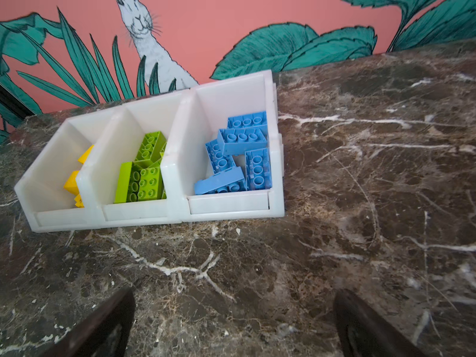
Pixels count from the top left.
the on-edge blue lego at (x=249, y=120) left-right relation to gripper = right
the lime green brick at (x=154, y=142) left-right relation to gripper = left
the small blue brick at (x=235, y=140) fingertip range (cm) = 20.3
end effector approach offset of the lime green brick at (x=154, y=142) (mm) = 281
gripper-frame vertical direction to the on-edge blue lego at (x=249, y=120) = up
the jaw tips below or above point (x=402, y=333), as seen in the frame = above
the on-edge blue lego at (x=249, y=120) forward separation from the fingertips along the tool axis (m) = 0.257
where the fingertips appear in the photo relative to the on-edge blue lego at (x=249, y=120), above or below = below
